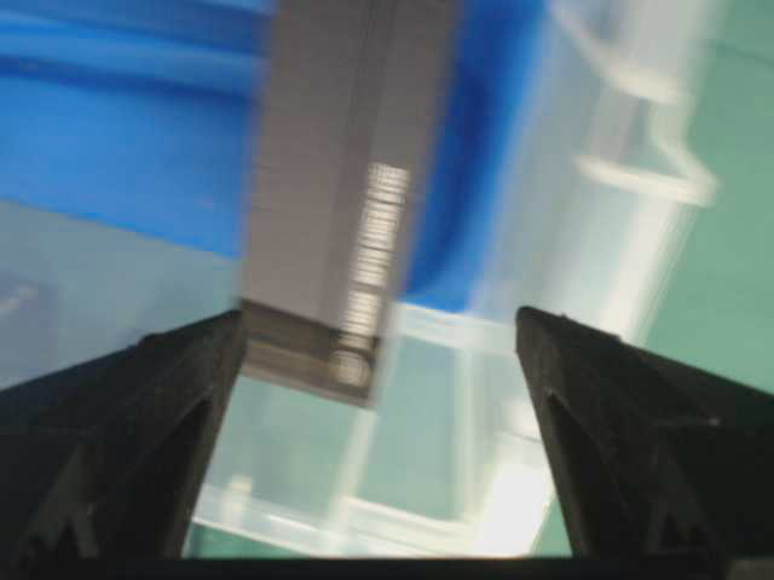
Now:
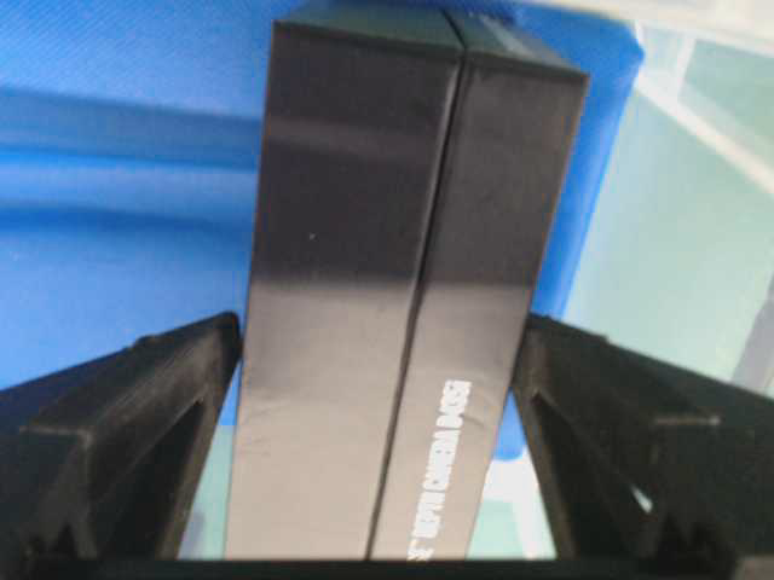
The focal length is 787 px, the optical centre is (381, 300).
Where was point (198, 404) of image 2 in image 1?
on the gripper
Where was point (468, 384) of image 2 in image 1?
[405, 172]
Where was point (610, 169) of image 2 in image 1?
[542, 76]
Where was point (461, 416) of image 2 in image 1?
[398, 194]
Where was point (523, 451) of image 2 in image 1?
[470, 304]
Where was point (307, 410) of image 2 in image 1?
[298, 182]
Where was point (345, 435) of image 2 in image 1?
[321, 203]
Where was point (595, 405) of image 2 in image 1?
on the gripper
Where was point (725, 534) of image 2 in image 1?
on the gripper
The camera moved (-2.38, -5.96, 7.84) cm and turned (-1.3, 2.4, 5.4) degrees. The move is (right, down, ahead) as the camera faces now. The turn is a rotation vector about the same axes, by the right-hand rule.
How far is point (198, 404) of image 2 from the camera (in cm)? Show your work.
In image 1: it moves with the camera, so can't triangulate
Estimated depth ≈ 13.6 cm
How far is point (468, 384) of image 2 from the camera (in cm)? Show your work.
In image 1: (405, 172)
Lens distortion: small
With the camera's turn undone = (405, 172) rotated by (1.3, -2.4, -5.4) degrees = (359, 153)
Shift in y = 153 − 384 = -231 px
Pixels from centre = 153 − 300 = -147 px
Depth = (focal length × move down − pixels from centre × move ahead) / shift = (787 × (-5.96) − (-147) × 7.84) / (-231) = (-4690.52 − (-1152.48)) / (-231) = -3538.04 / (-231) = 15.3 cm
